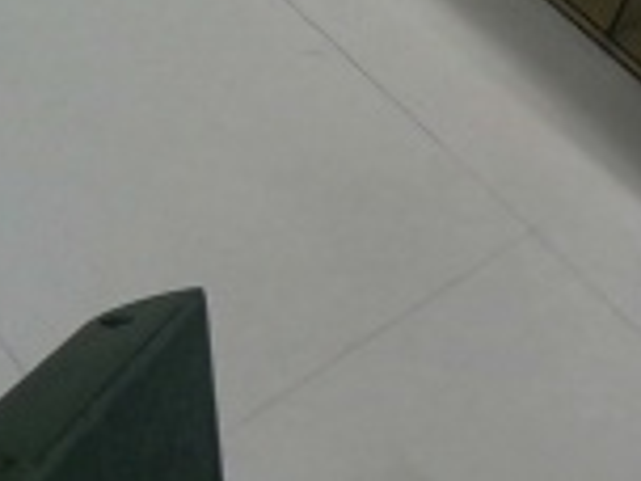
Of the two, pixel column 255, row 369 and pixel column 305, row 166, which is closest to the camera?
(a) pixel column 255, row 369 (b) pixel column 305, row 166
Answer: a
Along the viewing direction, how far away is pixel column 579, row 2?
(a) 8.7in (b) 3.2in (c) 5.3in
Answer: a
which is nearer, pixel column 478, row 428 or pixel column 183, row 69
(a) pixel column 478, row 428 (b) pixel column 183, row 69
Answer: a
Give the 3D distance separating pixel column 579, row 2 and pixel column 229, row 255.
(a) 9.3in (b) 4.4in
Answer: b
